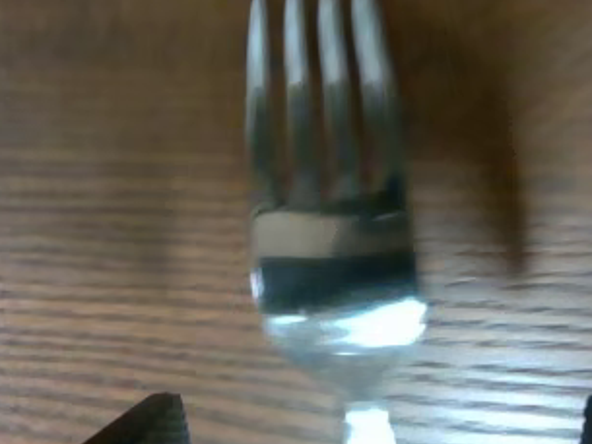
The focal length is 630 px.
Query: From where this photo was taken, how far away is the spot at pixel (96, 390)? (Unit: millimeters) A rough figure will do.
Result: Close to 133 mm.
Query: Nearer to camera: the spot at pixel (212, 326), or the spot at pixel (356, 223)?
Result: The spot at pixel (356, 223) is closer.
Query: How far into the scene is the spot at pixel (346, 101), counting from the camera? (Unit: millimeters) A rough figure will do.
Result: Looks like 105 mm.
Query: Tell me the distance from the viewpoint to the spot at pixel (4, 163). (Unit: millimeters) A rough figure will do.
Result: About 121 mm from the camera.
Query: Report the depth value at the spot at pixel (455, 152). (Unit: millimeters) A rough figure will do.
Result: It's 109 mm away.
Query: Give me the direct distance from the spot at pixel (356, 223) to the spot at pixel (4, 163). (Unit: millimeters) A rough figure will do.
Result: approx 66 mm
